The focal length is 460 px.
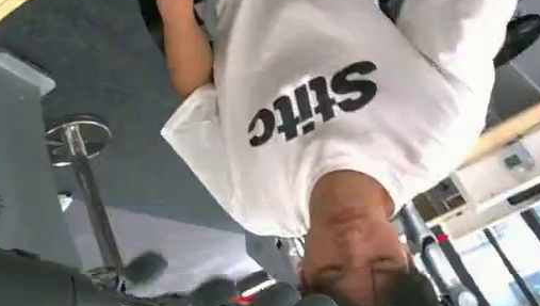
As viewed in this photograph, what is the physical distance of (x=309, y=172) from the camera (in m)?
0.73

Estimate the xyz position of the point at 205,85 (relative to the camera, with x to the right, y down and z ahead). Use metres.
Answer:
(-0.129, -0.131, 0.904)

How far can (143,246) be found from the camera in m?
3.94

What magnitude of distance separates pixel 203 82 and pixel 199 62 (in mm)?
51

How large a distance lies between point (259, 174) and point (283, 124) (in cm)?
9.8

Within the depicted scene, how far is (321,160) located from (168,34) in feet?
1.16

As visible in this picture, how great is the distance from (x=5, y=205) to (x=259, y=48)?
0.98 m

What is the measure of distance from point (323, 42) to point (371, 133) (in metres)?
0.17

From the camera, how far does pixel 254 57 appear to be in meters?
0.82

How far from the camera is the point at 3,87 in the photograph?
1504 millimetres

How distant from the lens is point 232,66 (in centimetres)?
84.3

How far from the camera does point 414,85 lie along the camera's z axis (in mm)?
712

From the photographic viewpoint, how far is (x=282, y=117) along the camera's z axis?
0.77 metres

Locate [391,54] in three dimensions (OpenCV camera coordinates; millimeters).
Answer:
(181, -148, 729)

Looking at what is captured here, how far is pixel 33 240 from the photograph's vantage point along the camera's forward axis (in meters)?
1.27

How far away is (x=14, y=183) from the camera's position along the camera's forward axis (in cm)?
132.8

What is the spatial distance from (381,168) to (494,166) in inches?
88.35

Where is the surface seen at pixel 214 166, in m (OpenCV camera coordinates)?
(-0.108, 0.027, 0.883)
